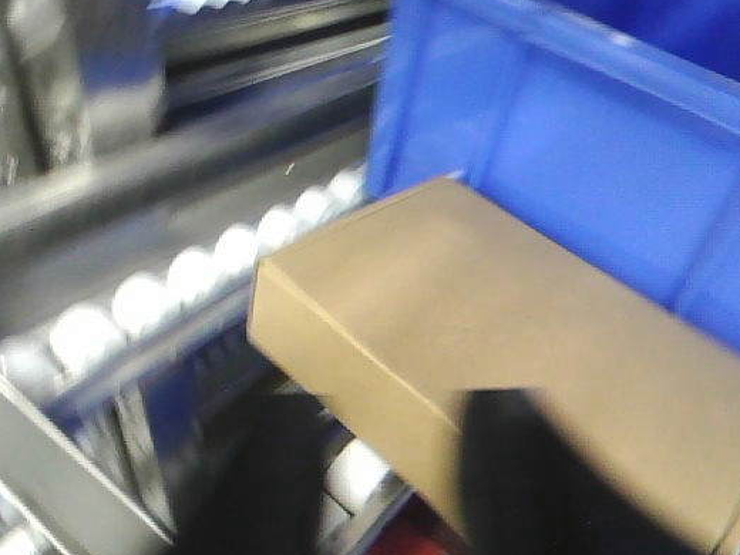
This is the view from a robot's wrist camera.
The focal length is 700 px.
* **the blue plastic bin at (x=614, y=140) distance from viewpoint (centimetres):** 36.0
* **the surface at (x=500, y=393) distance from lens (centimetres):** 11.8
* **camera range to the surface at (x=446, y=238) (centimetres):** 38.5
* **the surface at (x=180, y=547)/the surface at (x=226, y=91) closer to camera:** surface at (x=180, y=547)
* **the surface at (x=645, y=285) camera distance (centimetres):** 38.5
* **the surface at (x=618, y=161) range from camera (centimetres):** 36.4
